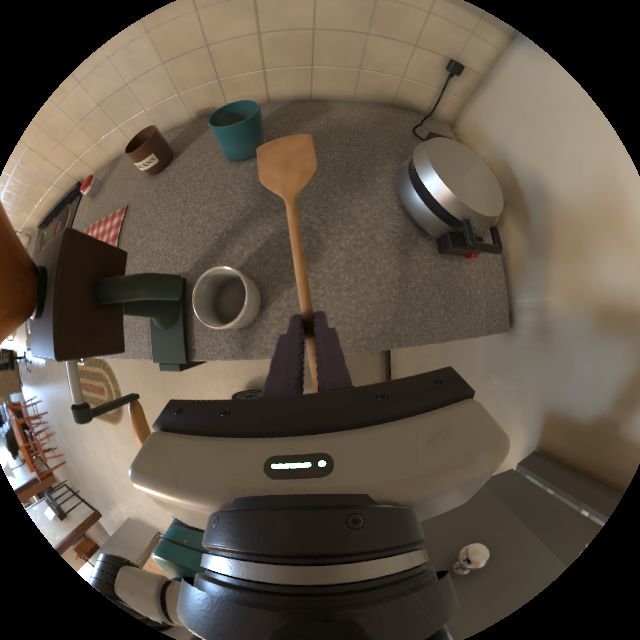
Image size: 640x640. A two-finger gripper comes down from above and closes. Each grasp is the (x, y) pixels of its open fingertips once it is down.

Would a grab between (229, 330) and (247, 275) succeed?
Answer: Yes

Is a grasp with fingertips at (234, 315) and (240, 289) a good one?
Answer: No

